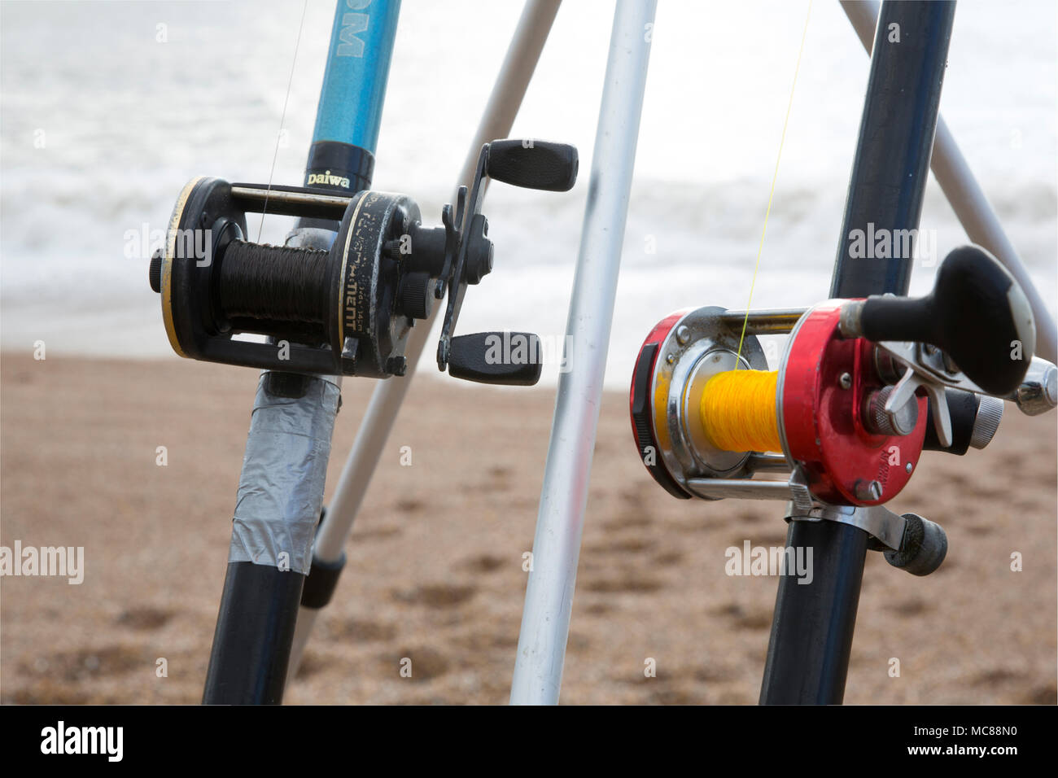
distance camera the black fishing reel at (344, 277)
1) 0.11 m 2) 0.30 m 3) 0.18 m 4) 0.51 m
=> 4
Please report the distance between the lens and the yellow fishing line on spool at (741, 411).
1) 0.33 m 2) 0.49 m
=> 2
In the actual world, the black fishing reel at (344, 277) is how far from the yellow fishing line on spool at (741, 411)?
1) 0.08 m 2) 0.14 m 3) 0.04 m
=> 2
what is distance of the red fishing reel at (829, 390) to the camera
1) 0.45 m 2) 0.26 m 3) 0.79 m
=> 1
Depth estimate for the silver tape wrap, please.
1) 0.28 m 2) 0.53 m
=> 2
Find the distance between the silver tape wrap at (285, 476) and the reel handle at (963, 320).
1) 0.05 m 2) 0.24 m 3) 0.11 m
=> 2
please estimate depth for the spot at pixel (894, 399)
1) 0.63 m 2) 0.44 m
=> 2
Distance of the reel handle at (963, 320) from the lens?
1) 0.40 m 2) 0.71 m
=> 1
